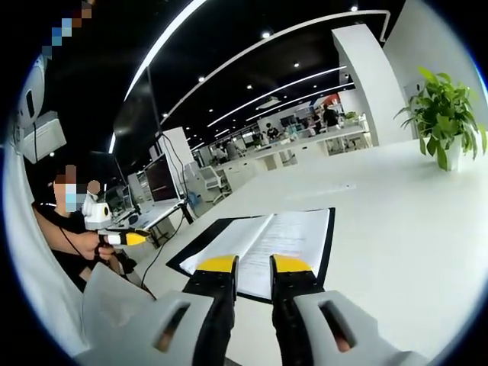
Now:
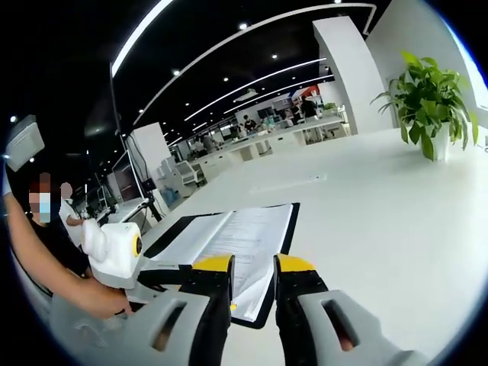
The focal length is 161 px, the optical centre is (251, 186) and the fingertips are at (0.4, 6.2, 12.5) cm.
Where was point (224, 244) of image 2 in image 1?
[272, 242]
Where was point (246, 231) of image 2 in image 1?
[291, 231]
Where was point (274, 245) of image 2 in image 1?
[318, 244]
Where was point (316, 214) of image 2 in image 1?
[350, 220]
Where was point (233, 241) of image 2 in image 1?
[280, 239]
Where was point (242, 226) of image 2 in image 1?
[286, 227]
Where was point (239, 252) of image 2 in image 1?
[288, 249]
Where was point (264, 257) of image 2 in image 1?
[311, 252]
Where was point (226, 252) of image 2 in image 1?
[274, 249]
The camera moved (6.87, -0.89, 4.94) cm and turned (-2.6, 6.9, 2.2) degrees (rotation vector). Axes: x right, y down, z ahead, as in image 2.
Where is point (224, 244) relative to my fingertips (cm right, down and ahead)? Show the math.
Same point in image 1: (272, 242)
Lens distortion: too large to triangulate
Estimated depth ≈ 33.5 cm
Right of the camera ≈ -5.8 cm
Down from the camera ≈ 12.7 cm
Offset = (right, down, depth) - fingertips = (-5.8, 12.7, 33.5) - (0.4, 6.2, 12.5) = (-6.2, 6.5, 21.0) cm
Would closing now pinch that exact spot? no
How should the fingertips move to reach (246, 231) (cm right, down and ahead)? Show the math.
Same point in image 1: (291, 231)
Lens distortion: too large to triangulate
Estimated depth ≈ 35.9 cm
Right of the camera ≈ -1.0 cm
Down from the camera ≈ 10.3 cm
Offset = (right, down, depth) - fingertips = (-1.0, 10.3, 35.9) - (0.4, 6.2, 12.5) = (-1.4, 4.1, 23.4) cm
Would closing now pinch that exact spot? no
